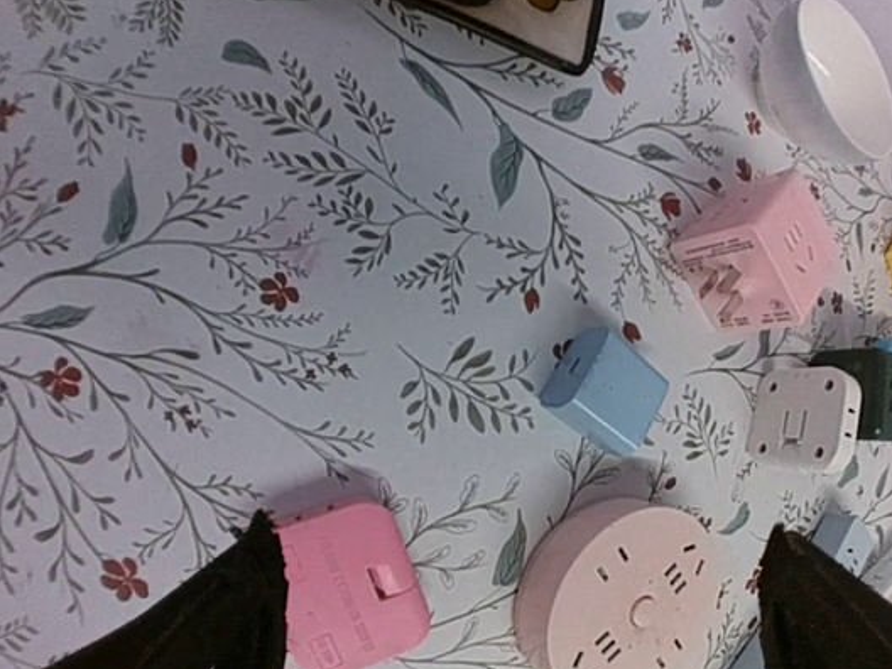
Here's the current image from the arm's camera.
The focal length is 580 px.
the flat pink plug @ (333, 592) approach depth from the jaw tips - 2.0 inches
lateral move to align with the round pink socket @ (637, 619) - 2.0 inches right
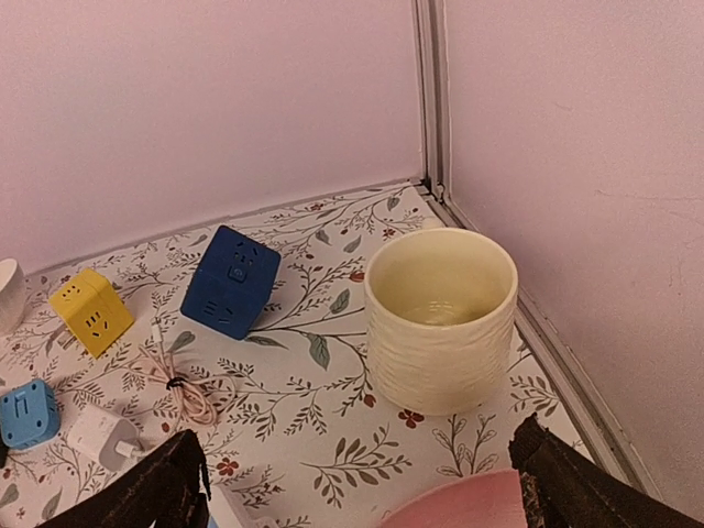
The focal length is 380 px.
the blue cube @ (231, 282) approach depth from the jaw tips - 6.7 inches
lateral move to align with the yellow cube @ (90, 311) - 9.5 inches left
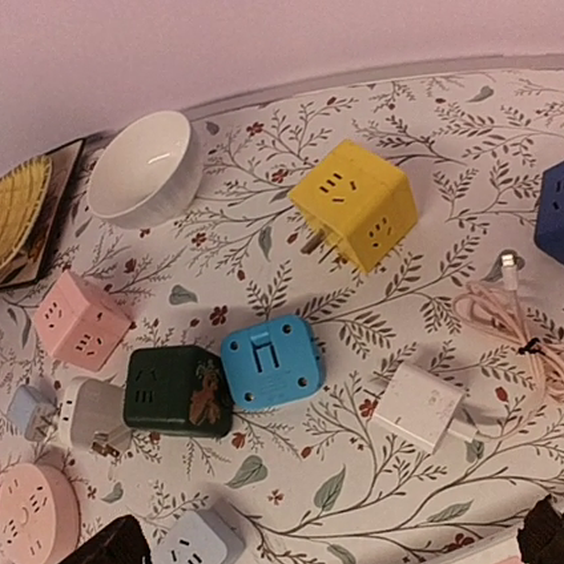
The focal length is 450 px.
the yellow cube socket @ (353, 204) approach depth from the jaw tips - 8.5 inches
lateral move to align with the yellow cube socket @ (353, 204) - 0.6 inches right
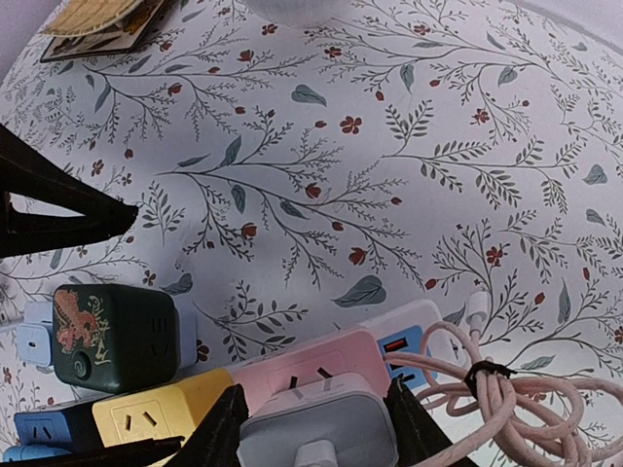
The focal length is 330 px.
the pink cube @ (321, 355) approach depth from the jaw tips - 1.1 inches
